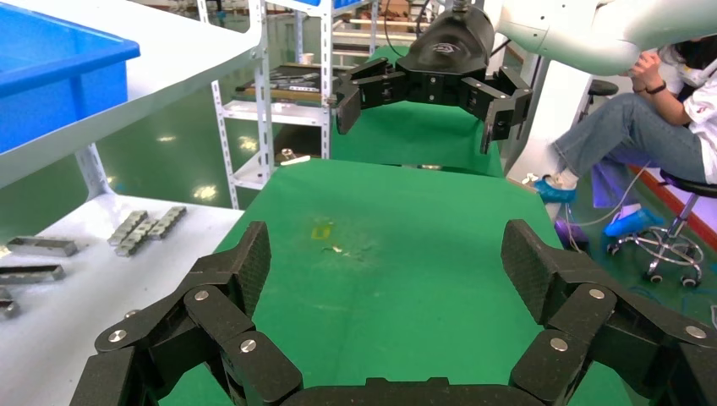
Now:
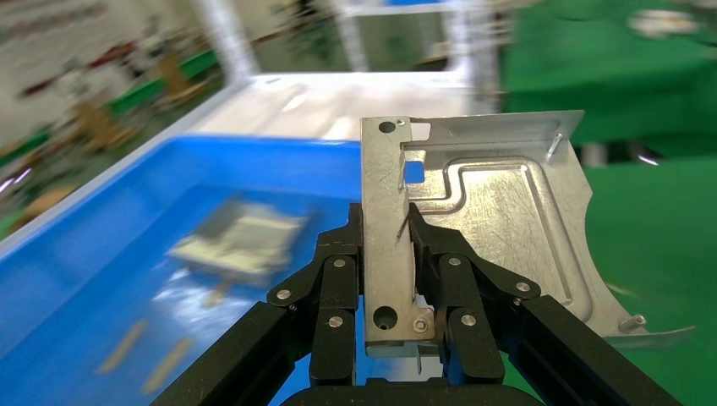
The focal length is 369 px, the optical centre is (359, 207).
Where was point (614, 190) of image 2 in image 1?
[342, 187]
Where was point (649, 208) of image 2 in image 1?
[360, 201]
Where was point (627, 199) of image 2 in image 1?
[348, 193]
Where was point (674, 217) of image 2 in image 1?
[372, 209]
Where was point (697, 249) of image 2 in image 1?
[375, 231]
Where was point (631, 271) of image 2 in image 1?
[323, 242]
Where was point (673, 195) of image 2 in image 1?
[379, 195]
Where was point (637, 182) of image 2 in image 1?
[361, 183]
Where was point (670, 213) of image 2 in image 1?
[371, 206]
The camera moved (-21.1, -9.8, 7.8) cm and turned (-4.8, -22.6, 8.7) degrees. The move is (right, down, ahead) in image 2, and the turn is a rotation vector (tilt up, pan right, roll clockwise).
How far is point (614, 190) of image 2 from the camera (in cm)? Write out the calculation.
Same point in image 1: (342, 187)
Lens distortion: small
Corrected for the turn = (342, 187) rotated by (4.8, 22.6, -8.7) degrees = (487, 145)
Shift in x = 487 - 614 = -127 px
Pixels from centre = 487 - 359 = 128 px
Depth = (focal length * move right - pixels from centre * move ahead) / shift = (369 * (-21.1) - 128 * 7.8) / (-127) = (-7785.9 - 998.4) / (-127) = -8784.3 / (-127) = 69.2 cm
